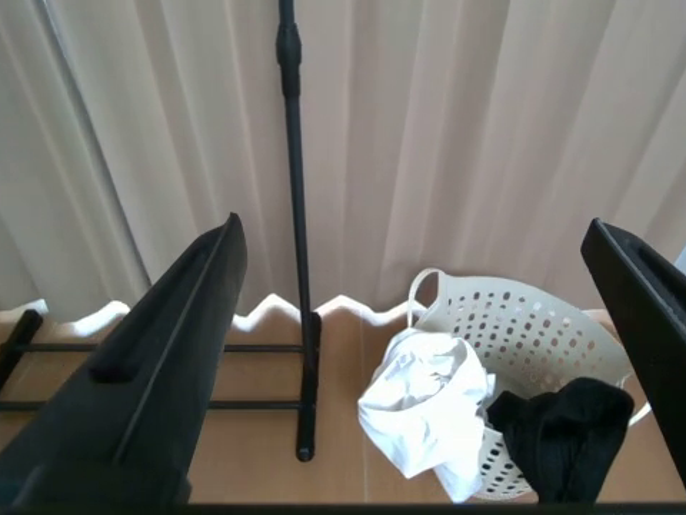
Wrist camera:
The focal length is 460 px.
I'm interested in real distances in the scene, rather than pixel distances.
What's the distance between point (37, 342) and point (436, 82)?
Answer: ~120.4 cm.
Estimate the real-world distance between point (616, 411) and point (267, 332).
Answer: ~89.1 cm.
What distance separates point (616, 411) from the camera?
Answer: ~75.1 cm.
What margin of depth does point (512, 345) have over point (436, 82)?
Answer: ~23.9 cm.
